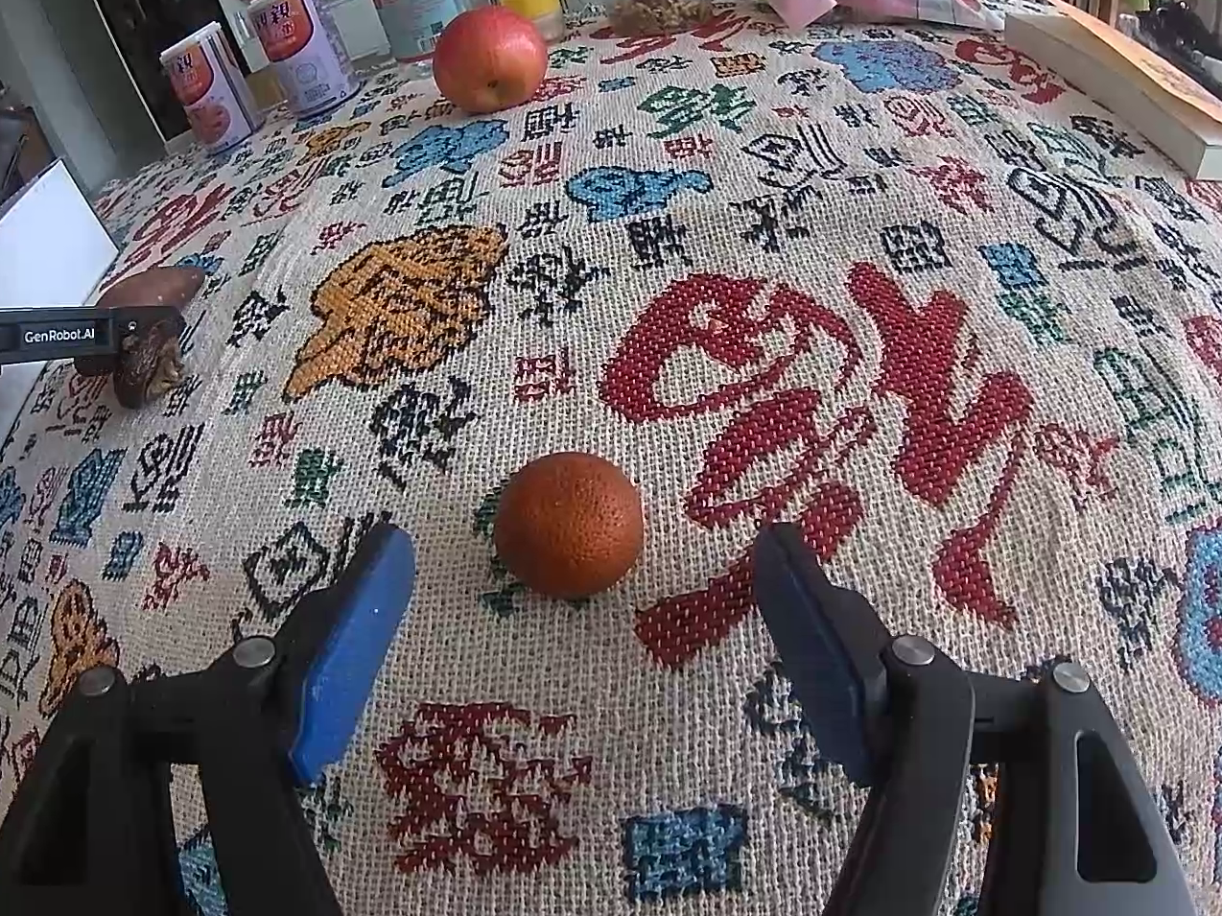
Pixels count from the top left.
Question: Is it the small orange fruit at x=567, y=522 or the red apple at x=492, y=54 that's farther from the camera?
Answer: red apple

Question: is the small orange fruit at x=567, y=522 thinner than 0.8 inches across
Answer yes or no.
Answer: no

